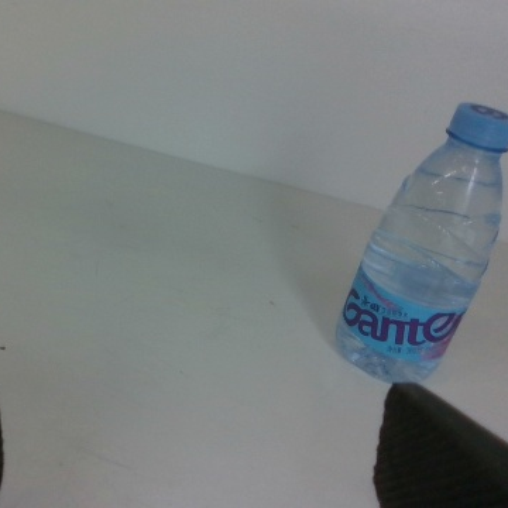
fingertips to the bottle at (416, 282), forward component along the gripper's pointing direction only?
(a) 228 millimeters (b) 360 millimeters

(a)

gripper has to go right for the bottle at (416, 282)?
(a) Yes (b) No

(a)

